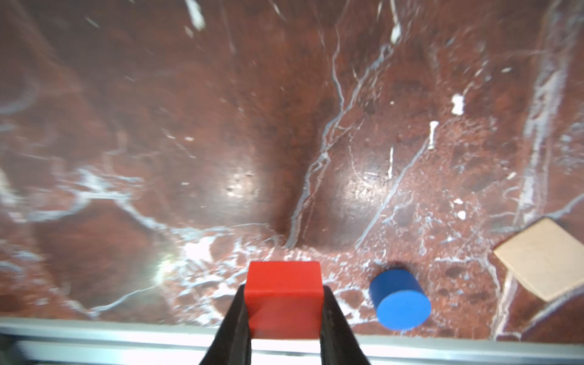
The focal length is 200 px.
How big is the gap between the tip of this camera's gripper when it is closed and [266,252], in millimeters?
36

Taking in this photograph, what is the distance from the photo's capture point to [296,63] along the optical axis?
88mm

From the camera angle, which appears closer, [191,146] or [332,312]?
[332,312]

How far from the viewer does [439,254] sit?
0.121 metres

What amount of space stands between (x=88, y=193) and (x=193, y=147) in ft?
0.229

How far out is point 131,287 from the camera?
14.1 cm

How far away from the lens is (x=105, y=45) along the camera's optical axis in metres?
0.089

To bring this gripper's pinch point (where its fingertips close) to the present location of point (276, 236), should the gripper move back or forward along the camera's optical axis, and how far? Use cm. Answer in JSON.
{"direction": "forward", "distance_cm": 2.7}

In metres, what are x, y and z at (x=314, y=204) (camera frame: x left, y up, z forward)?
(-0.013, -0.011, 0.112)

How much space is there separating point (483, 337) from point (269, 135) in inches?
7.76

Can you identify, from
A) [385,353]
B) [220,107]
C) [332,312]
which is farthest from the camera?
[385,353]

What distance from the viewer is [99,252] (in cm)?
13.1

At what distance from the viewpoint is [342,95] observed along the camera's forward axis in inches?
3.63

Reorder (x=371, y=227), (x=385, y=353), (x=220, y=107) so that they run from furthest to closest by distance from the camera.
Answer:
(x=385, y=353), (x=371, y=227), (x=220, y=107)

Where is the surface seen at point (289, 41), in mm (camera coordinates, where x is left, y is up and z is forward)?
(1, 55, 85)

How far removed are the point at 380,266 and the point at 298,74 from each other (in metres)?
0.112

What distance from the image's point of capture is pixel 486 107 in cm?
9.2

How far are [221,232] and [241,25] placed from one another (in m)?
0.098

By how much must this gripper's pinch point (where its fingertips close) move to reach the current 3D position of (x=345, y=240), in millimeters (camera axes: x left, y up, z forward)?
(-32, 19, 26)

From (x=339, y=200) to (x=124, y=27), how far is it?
0.121 metres

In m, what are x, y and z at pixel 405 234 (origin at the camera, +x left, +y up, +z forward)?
(-0.065, -0.028, 0.117)

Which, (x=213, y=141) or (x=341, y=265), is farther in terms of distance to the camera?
(x=341, y=265)

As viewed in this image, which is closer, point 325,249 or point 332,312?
point 332,312

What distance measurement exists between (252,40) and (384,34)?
0.178 feet

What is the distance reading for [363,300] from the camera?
0.448ft

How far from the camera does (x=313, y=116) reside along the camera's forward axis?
0.315 feet

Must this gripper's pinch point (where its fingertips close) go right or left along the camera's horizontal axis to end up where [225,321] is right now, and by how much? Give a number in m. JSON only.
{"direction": "left", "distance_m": 0.022}
